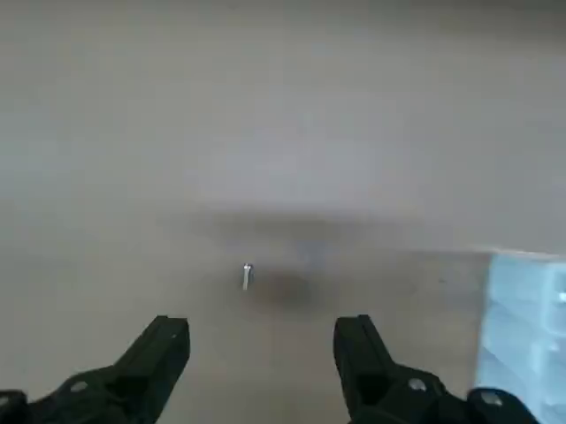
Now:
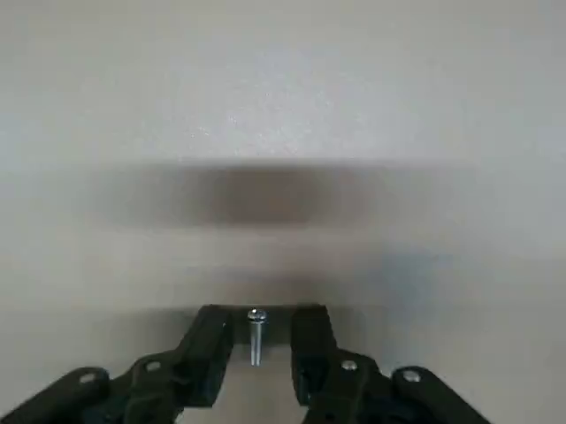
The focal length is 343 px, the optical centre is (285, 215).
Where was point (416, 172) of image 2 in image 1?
[317, 208]
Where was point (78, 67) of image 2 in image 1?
[182, 157]
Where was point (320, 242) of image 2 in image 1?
[275, 234]
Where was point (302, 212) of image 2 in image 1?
[268, 221]
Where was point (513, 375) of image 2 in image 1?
[359, 301]
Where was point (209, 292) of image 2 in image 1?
[226, 253]
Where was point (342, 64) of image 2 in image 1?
[288, 162]
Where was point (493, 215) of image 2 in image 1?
[350, 228]
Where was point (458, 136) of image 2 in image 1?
[335, 194]
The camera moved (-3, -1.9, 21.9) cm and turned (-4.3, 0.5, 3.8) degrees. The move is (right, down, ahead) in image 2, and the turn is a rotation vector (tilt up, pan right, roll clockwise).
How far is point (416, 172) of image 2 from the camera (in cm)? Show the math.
In image 1: (317, 208)
Lens distortion: small
Corrected for the turn = (317, 208) rotated by (4.3, -0.5, -3.8) degrees = (313, 180)
Shift in x = 313 - 416 = -103 px
Pixels from centre = 313 - 285 = 28 px
Depth = (focal length × move right - pixels from centre × move ahead) / shift = (343 × (-3) - 28 × 21.9) / (-103) = (-1029 - 613.2) / (-103) = -1642.2 / (-103) = 15.9 cm
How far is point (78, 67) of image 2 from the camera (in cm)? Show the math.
In image 1: (182, 157)
Lens distortion: small
Corrected for the turn = (182, 157) rotated by (4.3, -0.5, -3.8) degrees = (173, 137)
Shift in x = 173 - 78 = 95 px
Pixels from centre = 173 - 285 = -112 px
Depth = (focal length × move right - pixels from centre × move ahead) / shift = (343 × (-3) - (-112) × 21.9) / 95 = (-1029 - (-2452.8)) / 95 = 1423.8 / 95 = 15.0 cm
